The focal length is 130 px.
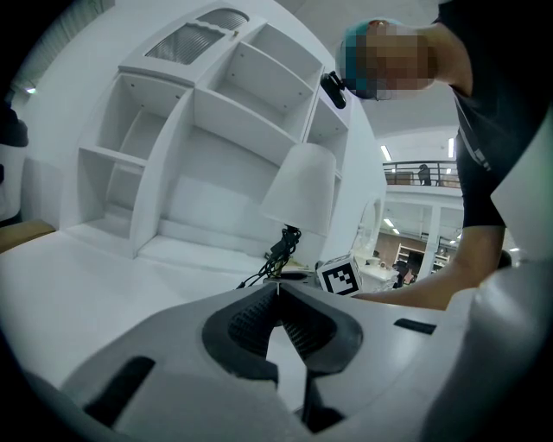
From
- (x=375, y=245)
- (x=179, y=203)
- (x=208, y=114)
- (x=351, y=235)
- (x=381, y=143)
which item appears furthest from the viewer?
(x=381, y=143)

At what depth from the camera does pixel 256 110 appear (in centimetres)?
55.5

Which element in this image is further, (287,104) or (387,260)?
(387,260)

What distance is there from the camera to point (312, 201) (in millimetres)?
220

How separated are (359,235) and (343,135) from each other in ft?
3.462

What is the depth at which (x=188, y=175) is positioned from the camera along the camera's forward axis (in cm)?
47.7

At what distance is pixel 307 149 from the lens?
9.10 inches

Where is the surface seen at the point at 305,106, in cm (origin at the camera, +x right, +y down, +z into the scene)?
(12.4, -50.6, 46.5)

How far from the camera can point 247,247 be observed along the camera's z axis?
63.7cm

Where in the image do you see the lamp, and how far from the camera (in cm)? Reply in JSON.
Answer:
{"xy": [301, 190], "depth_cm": 22.1}

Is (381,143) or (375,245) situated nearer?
(375,245)

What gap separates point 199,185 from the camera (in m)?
0.506

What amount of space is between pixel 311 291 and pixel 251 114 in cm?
45.9

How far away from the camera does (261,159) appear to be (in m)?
0.628

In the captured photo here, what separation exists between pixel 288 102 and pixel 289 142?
34.3 cm

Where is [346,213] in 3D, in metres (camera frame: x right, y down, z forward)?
(0.602, -0.057, 1.070)

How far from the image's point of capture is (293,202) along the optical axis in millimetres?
220

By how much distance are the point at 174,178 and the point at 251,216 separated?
0.387m
